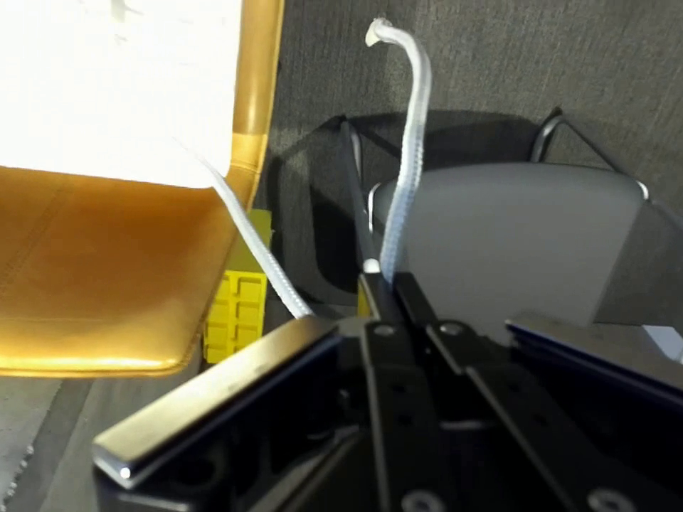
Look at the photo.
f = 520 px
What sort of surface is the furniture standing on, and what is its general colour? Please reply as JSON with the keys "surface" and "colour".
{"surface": "floor", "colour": "grey"}
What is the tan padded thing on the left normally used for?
It is normally used for sitting on.
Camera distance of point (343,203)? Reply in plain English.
The distance between the lens and point (343,203) is 1.456 m.
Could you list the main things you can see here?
Two chairs, white braided cord, yellow plastic object, black-and-metal gripper
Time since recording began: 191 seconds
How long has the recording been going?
191 seconds
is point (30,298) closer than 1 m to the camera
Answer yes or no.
yes
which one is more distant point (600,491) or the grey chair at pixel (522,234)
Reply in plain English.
As for point (600,491) and the grey chair at pixel (522,234), the farther away is the grey chair at pixel (522,234).
